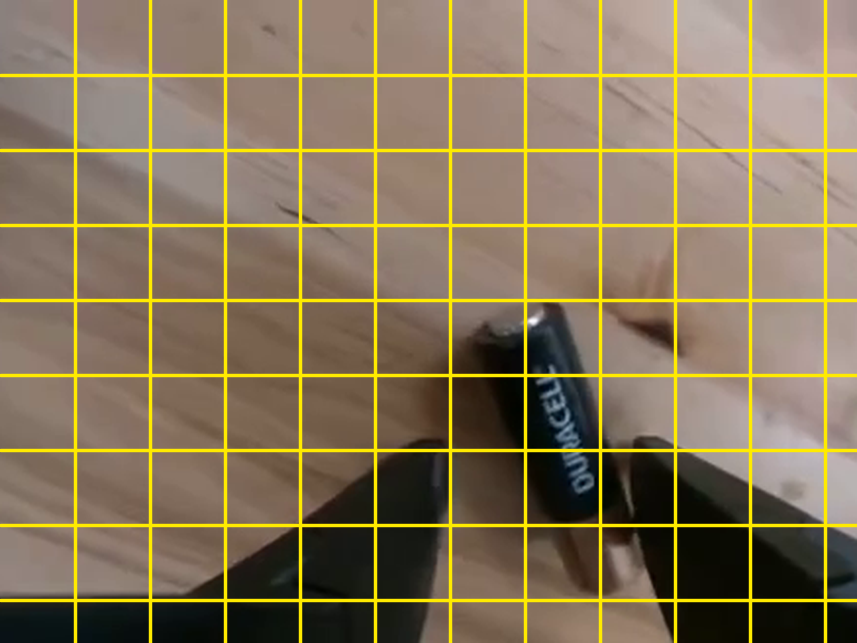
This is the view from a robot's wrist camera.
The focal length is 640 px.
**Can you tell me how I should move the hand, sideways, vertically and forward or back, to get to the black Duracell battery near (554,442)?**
0.0 in right, 0.4 in up and 0.4 in back

